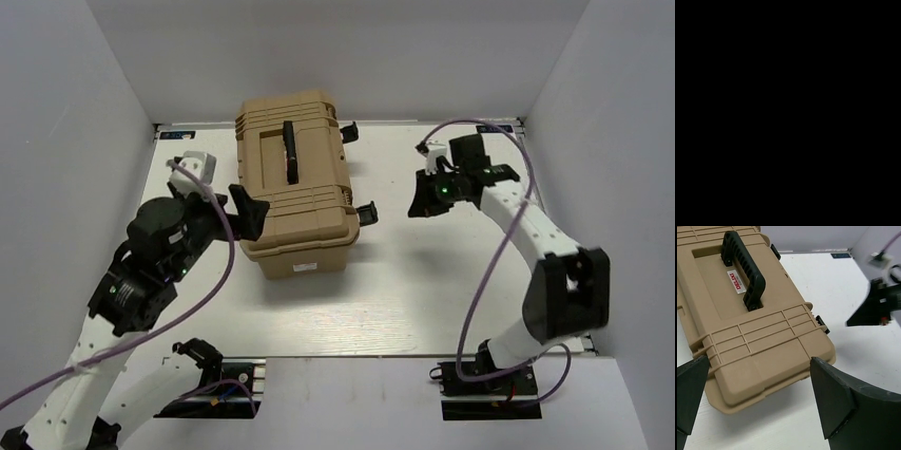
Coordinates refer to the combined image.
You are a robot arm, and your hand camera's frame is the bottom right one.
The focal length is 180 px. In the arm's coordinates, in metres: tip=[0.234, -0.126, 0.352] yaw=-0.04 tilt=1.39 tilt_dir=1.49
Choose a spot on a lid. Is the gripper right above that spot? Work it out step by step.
Lid: at (759, 361)
Spot straight below the gripper: (737, 393)
Gap right in the image ≈ 0.029 m
Gap up in the image ≈ 0.050 m
Image right, in the arm's axes = (cos(yaw), sin(yaw)) = (cos(-0.04), sin(-0.04)) = (0.999, -0.040)
Image up, in the arm's axes = (-sin(yaw), cos(yaw)) = (0.040, 0.999)
Move = gap right · image right + gap up · image up = 0.029 · (0.999, -0.040) + 0.050 · (0.040, 0.999) = (0.031, 0.049) m
New position = tip + move = (0.234, -0.126) + (0.031, 0.049) = (0.265, -0.077) m
Distance to move = √(0.031² + 0.049²) = 0.058 m
Lined up (within 0.02 m)? 0.058 ≥ 0.02, so no
